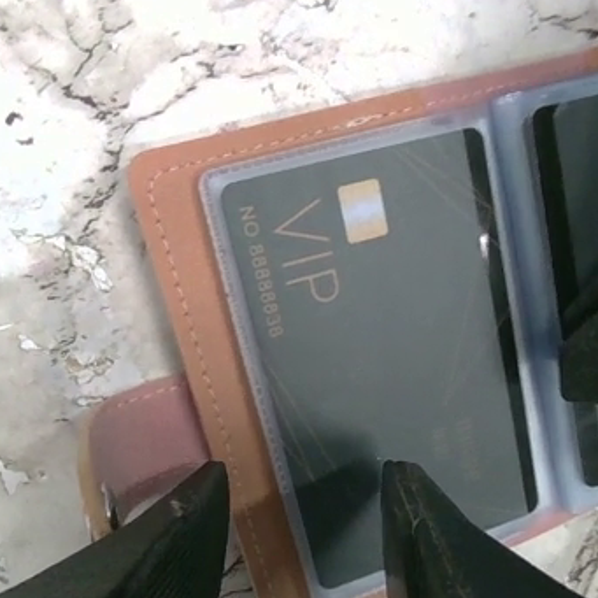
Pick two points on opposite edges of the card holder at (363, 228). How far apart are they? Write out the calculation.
Physical size ≈ 9.9 cm
Edge pixels: (465, 81), (567, 511)
Size in pixels = √((567 - 465)² + (511 - 81)²) = 442 px
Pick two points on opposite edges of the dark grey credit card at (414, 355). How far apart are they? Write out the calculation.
Physical size ≈ 5.4 cm
Edge pixels: (264, 383), (512, 337)
Size in pixels = √((512 - 264)² + (383 - 337)²) = 252 px
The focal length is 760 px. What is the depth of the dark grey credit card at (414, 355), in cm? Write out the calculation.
Depth = focal length × physical size / size in pixels = 760 × 5.4 / 252 = 16.3 cm
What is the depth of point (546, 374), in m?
0.17
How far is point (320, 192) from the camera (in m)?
0.15
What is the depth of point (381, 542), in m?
0.17
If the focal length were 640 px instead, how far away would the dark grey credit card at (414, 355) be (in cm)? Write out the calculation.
Depth = focal length × physical size / size in pixels = 640 × 5.4 / 252 = 13.7 cm
